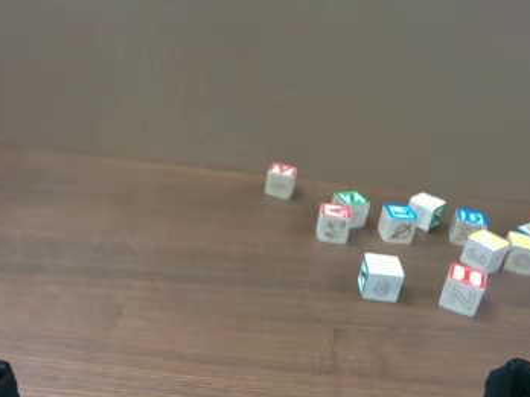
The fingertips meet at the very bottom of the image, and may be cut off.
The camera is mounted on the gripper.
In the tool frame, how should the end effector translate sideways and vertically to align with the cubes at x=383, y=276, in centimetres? right: 10.1 / down: 15.7
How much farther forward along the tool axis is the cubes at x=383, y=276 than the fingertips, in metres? 0.277
